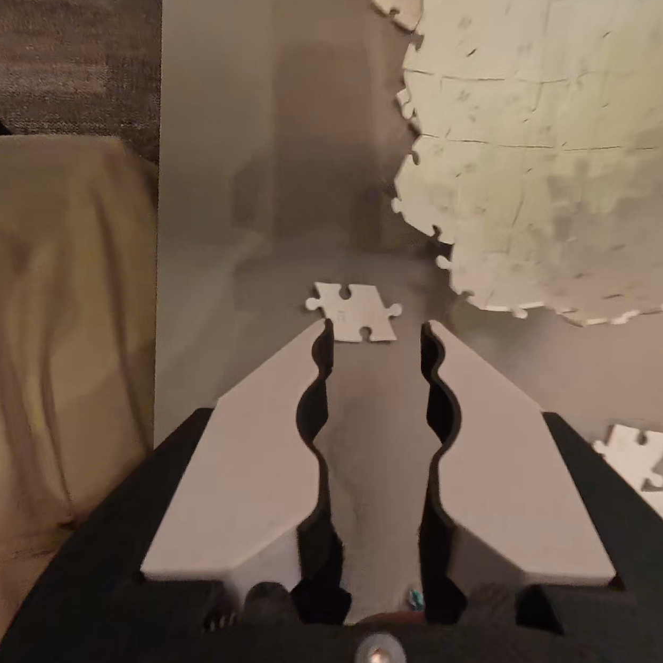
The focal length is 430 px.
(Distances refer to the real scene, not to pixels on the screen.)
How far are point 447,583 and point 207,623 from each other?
13.6cm

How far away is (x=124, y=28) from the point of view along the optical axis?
43.67 inches

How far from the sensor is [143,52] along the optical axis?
3.586 ft

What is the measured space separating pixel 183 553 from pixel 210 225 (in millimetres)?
165

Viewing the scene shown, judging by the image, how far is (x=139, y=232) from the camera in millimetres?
225

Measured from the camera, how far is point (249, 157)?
21.6 centimetres

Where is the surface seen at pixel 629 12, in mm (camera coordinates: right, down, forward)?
(107, -113, 151)

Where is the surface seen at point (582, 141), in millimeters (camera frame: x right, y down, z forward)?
(109, -81, 180)

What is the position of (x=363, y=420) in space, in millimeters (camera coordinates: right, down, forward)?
(15, 39, 182)

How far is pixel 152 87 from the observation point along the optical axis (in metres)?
1.071

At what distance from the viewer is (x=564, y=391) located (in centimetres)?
18.5

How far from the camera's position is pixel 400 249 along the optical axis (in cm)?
20.4

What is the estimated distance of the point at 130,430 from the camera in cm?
20.6

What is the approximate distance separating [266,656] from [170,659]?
11 millimetres

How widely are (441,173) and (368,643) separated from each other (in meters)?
0.181

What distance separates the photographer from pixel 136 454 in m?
0.207
